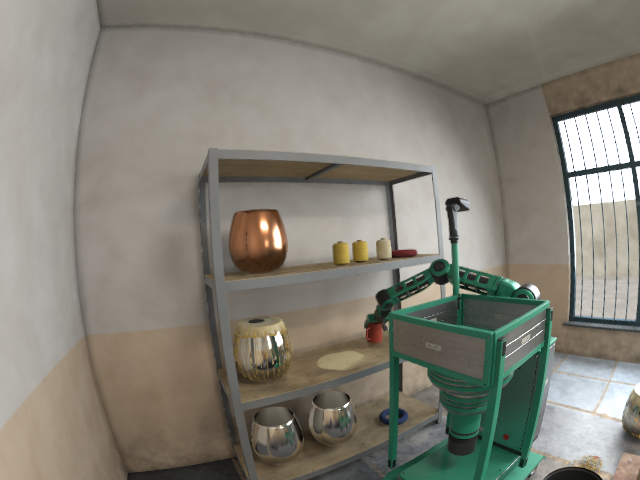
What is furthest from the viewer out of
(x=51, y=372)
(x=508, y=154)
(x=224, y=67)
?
(x=508, y=154)

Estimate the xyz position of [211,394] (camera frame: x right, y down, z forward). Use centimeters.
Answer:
(-61.1, 87.0, 151.2)

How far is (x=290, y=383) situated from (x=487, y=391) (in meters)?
0.879

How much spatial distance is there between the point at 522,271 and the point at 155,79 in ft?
11.635

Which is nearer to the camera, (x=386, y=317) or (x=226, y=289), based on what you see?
(x=226, y=289)

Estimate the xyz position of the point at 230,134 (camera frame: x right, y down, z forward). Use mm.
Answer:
(-510, -601, 1636)

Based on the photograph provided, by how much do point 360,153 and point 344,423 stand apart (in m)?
1.701

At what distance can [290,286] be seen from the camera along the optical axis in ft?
5.810

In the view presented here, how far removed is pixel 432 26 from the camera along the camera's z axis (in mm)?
1658

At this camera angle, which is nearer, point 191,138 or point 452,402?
point 452,402

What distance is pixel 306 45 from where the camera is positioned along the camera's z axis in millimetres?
1890

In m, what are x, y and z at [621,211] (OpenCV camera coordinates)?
(6.758, -0.639, 4.525)

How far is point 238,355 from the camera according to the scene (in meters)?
1.321

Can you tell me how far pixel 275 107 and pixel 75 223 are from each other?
1.334 meters

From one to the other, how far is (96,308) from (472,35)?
9.635 feet

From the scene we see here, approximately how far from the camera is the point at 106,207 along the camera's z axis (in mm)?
1310

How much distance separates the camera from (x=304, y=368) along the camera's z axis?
60.07 inches

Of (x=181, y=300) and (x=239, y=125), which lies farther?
(x=239, y=125)

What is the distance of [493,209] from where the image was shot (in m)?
2.826

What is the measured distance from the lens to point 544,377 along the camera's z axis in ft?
2.933

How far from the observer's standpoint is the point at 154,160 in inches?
56.49

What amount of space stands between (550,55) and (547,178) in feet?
3.895

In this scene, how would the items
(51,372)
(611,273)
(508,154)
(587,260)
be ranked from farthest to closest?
(587,260)
(611,273)
(508,154)
(51,372)
